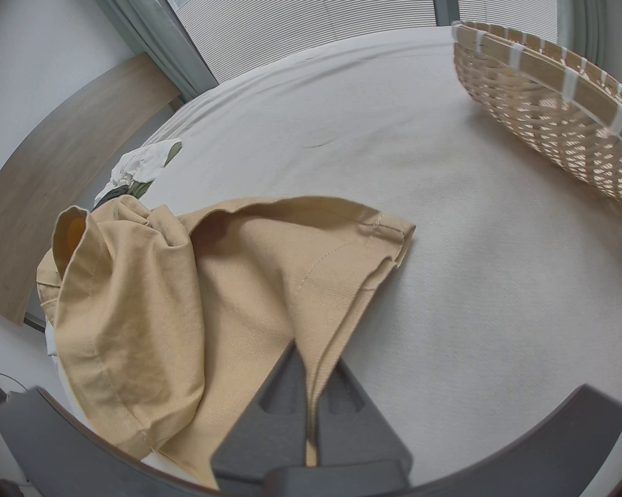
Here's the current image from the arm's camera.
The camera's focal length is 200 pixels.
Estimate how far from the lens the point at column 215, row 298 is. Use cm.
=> Roughly 13.5 centimetres.
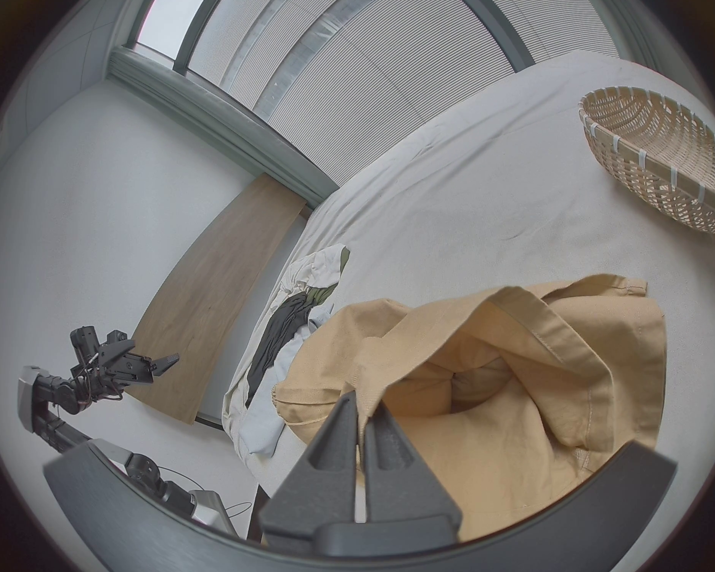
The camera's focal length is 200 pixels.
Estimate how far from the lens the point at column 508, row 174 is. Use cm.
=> Roughly 26.1 centimetres.
